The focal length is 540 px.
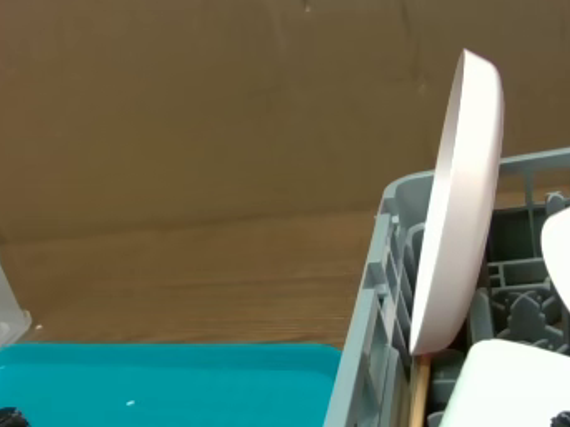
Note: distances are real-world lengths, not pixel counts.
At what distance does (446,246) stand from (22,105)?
0.753 m

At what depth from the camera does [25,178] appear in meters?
0.882

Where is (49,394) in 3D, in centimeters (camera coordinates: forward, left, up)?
(46.7, 20.8, -16.0)

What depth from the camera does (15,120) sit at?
0.834 metres

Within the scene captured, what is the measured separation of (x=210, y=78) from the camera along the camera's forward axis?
2.202 ft

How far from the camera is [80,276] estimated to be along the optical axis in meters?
0.713

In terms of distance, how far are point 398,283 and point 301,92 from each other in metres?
0.341

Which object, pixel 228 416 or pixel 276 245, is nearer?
pixel 228 416

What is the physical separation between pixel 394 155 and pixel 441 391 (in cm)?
33.9

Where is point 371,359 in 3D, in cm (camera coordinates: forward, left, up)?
(26.2, -4.3, -7.2)

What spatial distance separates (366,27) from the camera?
0.574 m

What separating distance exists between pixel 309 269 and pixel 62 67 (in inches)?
18.42

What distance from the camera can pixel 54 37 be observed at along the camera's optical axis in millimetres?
737

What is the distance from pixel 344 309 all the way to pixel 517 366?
0.900ft

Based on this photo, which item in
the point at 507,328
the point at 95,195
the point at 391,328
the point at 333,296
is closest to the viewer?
the point at 391,328

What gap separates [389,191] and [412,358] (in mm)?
135

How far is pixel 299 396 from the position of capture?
0.378 metres

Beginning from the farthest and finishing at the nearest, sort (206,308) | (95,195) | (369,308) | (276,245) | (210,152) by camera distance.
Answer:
1. (95,195)
2. (210,152)
3. (276,245)
4. (206,308)
5. (369,308)

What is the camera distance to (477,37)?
0.537 metres

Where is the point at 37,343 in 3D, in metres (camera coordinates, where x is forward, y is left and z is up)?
(0.573, 0.267, -0.140)

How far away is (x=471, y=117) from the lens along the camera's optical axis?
265 mm

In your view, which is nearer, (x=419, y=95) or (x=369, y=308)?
(x=369, y=308)
